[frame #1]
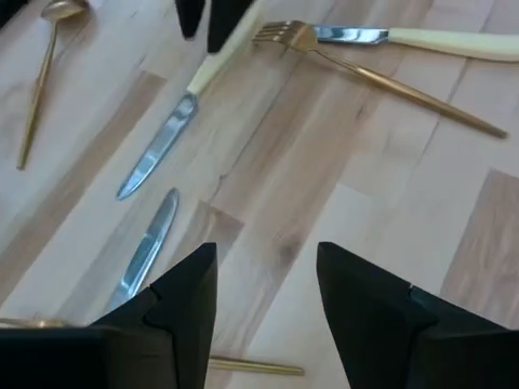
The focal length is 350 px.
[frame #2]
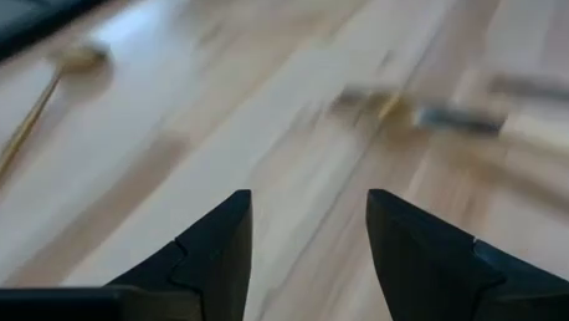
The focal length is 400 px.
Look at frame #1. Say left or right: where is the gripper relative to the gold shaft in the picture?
Left.
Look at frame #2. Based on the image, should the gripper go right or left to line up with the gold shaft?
Left.
